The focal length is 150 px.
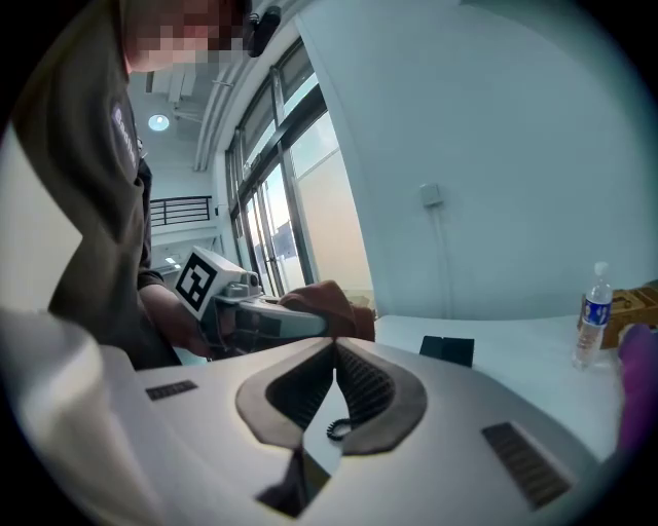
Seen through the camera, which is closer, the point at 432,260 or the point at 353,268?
the point at 432,260

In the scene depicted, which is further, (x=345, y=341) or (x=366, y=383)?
(x=345, y=341)

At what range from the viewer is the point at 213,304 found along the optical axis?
0.447 ft

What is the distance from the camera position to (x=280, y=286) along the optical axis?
7.011 feet

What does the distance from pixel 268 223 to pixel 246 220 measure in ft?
2.97

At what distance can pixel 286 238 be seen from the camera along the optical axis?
180.8cm

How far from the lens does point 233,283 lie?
0.17m

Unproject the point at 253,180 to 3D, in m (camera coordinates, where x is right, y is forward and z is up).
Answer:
(-1.141, 2.010, 1.218)

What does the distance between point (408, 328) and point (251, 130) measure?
12.396ft

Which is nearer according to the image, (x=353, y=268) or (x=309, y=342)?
(x=309, y=342)

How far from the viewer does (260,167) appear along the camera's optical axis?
5.981 feet

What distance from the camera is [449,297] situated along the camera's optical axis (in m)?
0.56

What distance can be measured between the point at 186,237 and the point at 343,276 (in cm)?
414.7

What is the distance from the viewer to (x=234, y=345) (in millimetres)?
149

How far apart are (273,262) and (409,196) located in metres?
1.90

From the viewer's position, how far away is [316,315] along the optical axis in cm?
16.3

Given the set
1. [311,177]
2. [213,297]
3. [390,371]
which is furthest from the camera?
[311,177]

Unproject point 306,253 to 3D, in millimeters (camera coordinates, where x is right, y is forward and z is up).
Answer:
(-245, 1598, 94)

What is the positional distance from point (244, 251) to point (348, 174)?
9.699ft

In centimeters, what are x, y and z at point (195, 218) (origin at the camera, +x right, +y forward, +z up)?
(-347.7, 319.7, 113.9)

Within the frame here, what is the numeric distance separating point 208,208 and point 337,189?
13.358 feet

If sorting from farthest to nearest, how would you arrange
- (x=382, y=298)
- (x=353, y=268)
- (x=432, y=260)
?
1. (x=353, y=268)
2. (x=382, y=298)
3. (x=432, y=260)

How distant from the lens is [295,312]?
16.1 cm
